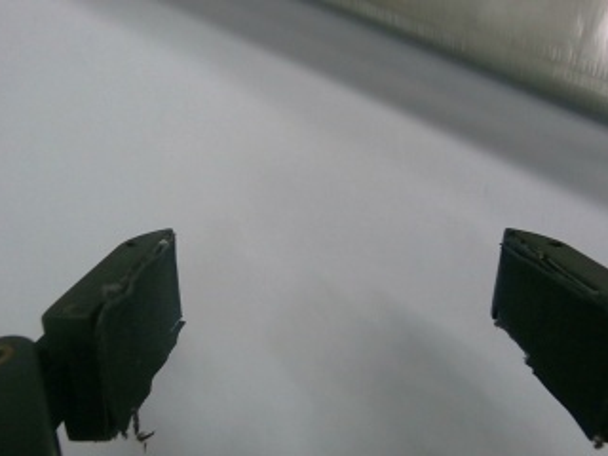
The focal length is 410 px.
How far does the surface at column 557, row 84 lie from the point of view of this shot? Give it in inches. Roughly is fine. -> 7 inches
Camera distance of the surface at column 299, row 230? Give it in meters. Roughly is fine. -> 0.15 meters
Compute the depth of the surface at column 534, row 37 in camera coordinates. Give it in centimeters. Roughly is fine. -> 19 centimeters
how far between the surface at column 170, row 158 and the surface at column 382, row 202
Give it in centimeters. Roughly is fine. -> 9 centimeters
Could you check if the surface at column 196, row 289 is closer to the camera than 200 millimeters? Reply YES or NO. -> YES
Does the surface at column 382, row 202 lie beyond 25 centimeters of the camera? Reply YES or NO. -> NO
